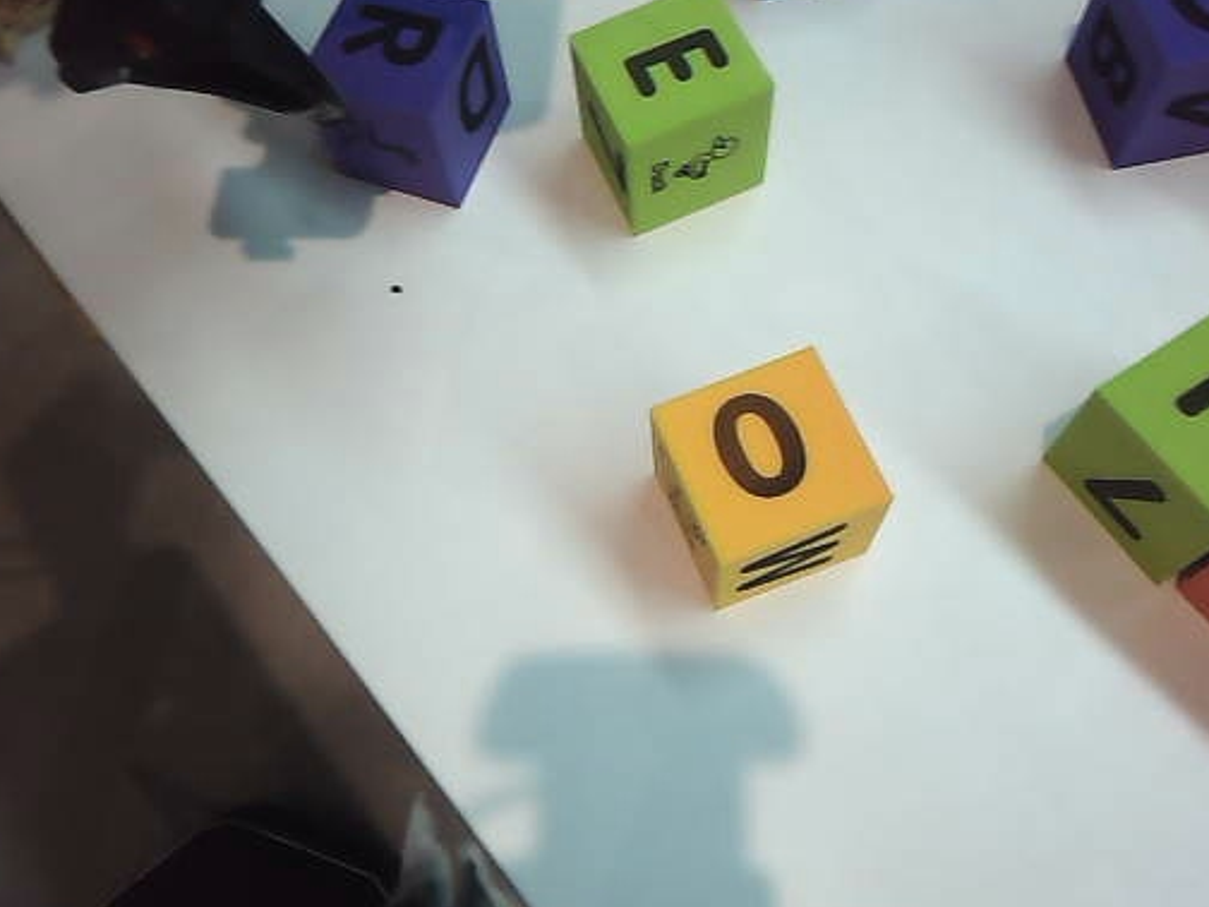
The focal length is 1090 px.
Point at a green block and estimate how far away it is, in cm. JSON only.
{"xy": [672, 87], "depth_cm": 34.1}
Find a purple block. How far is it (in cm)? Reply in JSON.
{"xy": [406, 51], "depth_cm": 35.8}
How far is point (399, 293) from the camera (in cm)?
38.5
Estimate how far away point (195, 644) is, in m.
1.173
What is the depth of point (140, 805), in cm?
112.5
